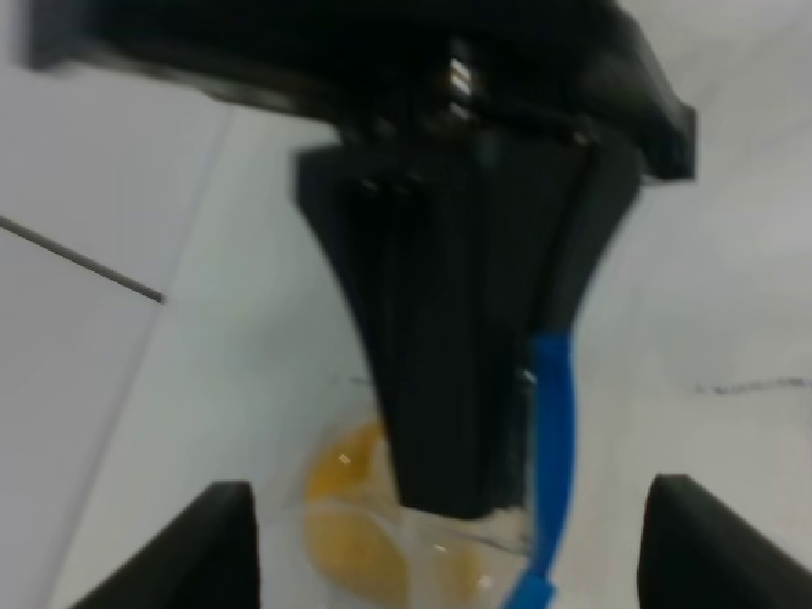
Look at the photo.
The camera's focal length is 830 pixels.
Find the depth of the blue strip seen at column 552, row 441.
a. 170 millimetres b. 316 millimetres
a.
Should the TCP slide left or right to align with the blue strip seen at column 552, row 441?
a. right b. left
a.
